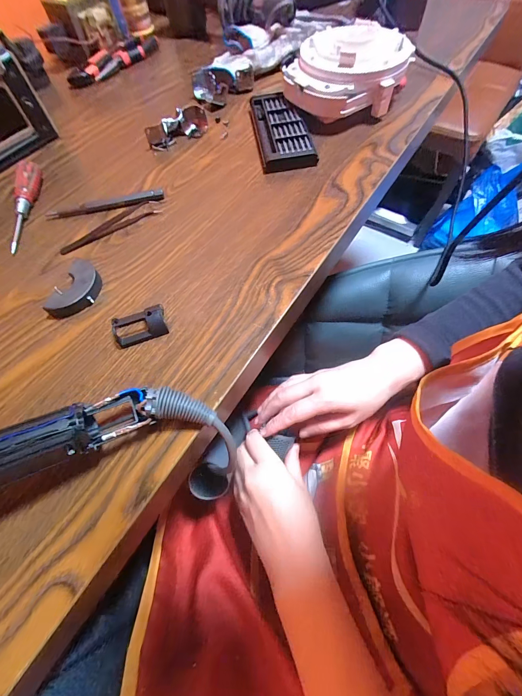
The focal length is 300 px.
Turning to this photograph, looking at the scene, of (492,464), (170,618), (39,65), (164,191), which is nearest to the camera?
(492,464)

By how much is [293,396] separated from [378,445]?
0.10 metres

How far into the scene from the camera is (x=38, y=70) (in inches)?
20.20

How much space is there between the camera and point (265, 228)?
0.33m

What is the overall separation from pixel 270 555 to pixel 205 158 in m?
0.45

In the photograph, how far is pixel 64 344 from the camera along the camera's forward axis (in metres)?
0.27

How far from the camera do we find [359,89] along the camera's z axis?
1.200 ft

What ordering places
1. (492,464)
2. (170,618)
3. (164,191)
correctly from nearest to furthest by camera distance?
1. (492,464)
2. (170,618)
3. (164,191)

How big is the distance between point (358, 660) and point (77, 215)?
0.49 m

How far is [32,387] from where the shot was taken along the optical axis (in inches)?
9.84

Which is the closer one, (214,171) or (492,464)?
(492,464)

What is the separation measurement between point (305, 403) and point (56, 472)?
20.7cm

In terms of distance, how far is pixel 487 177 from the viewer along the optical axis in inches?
37.43

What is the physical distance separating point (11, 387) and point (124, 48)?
2.067 feet

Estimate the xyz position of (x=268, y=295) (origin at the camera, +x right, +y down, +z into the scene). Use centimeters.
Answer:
(0.7, -5.0, 28.2)

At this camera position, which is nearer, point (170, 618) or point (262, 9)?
point (170, 618)

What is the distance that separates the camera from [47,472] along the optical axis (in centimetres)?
21.5

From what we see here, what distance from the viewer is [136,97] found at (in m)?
0.48

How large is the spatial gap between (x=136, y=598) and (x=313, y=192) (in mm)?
439

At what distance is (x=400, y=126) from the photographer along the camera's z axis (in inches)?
15.63

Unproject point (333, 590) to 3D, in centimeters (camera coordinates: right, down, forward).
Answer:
(5.5, 18.5, 22.8)

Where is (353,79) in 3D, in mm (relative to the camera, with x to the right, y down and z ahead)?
(112, -324, 362)

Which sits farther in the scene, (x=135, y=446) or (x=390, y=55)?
(x=390, y=55)
